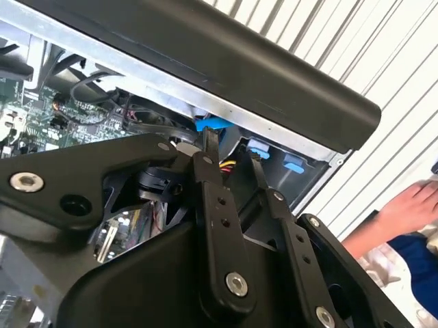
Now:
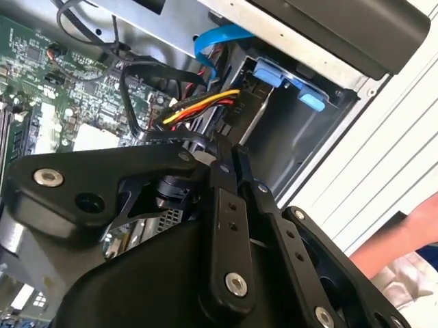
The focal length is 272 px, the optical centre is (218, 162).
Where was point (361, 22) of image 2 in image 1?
[329, 117]
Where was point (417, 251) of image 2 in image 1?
[387, 242]
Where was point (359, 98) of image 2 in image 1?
[330, 166]
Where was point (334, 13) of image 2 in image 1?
[309, 113]
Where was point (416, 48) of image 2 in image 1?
[371, 132]
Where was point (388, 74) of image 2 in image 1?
[351, 150]
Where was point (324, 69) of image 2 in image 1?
[302, 149]
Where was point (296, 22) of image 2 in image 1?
[280, 120]
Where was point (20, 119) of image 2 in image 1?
hidden
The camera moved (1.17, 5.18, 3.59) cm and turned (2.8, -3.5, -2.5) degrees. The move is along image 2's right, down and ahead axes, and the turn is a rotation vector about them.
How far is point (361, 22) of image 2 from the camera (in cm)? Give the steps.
In image 1: (329, 117)
Lens distortion: small
Corrected for the turn = (329, 117) rotated by (-2.8, 3.5, 2.5) degrees = (350, 135)
Shift in y = 135 - 22 = 113 px
Pixels from centre = 135 - 162 = -27 px
Depth = (focal length * move down - pixels from centre * move ahead) / shift = (272 * 5.18 - (-27) * 3.59) / 113 = (1408.96 - (-96.93)) / 113 = 1505.89 / 113 = 13.3 cm
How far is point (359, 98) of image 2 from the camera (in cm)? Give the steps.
In image 1: (330, 166)
Lens distortion: small
Corrected for the turn = (330, 166) rotated by (-2.8, 3.5, 2.5) degrees = (350, 185)
Shift in y = 185 - 98 = 87 px
Pixels from centre = 185 - 162 = 23 px
Depth = (focal length * move down - pixels from centre * move ahead) / shift = (272 * 5.18 - 23 * 3.59) / 87 = (1408.96 - 82.57) / 87 = 1326.39 / 87 = 15.2 cm
